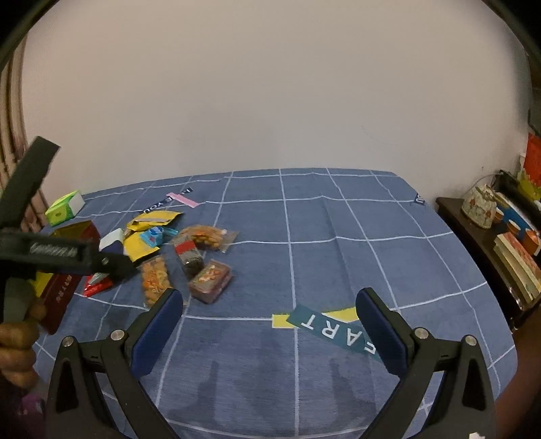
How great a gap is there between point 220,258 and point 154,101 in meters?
0.487

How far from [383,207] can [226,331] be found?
35.7 cm

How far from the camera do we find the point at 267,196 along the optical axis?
0.425 metres

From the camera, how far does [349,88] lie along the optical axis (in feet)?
1.332

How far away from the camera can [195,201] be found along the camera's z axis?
0.427m

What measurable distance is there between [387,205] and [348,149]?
209 mm

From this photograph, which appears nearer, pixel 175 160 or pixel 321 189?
pixel 321 189

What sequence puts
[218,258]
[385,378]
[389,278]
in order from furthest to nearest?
[218,258]
[389,278]
[385,378]

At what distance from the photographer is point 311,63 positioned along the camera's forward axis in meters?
0.377

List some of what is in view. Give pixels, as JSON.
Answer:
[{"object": "teapot", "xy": [480, 206]}]

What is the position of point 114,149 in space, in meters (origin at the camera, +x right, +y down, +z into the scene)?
(-0.503, -0.261, 0.499)

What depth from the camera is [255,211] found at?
380 millimetres

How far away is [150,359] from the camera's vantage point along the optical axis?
0.062m

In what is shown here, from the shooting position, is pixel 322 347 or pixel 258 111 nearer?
pixel 322 347

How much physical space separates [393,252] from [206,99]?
52.8 centimetres

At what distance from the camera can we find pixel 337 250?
0.943 feet

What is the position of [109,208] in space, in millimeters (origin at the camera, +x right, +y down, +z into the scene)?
(-441, -58, 448)

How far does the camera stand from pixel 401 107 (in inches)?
16.18
